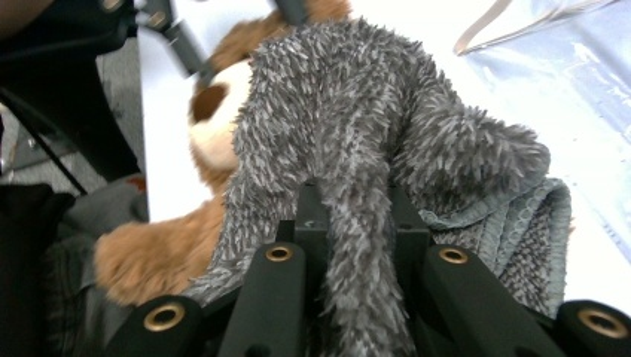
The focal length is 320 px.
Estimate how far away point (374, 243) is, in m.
0.075
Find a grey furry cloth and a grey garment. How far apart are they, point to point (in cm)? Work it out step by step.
Grey furry cloth: at (356, 121), depth ~ 9.5 cm
Grey garment: at (87, 317), depth ~ 26.8 cm
Offset in the image plane ~ 24.2 cm
Depth offset = 26.8 - 9.5 = 17.3 cm
Distance = sqrt(offset in the image plane**2 + depth offset**2) = sqrt(24.2**2 + 17.3**2) = 29.7 cm
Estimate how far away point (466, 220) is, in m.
0.105
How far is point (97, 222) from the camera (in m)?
0.336
